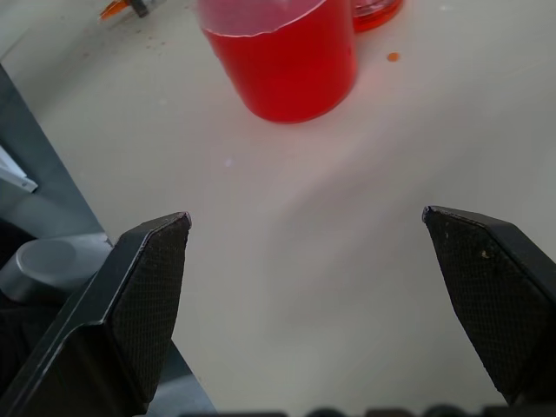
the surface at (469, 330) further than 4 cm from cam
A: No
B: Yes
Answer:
B: Yes
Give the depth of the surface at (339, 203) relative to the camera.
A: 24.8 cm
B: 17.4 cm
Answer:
B: 17.4 cm
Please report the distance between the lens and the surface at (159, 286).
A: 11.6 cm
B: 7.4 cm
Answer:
B: 7.4 cm
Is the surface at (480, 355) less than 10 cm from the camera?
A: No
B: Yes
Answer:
B: Yes
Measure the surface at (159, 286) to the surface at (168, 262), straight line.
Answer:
0.8 cm
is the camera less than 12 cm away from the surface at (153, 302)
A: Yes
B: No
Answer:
A: Yes
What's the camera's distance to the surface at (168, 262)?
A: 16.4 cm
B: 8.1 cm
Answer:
B: 8.1 cm
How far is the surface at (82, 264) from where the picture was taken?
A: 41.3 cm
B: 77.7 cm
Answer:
A: 41.3 cm
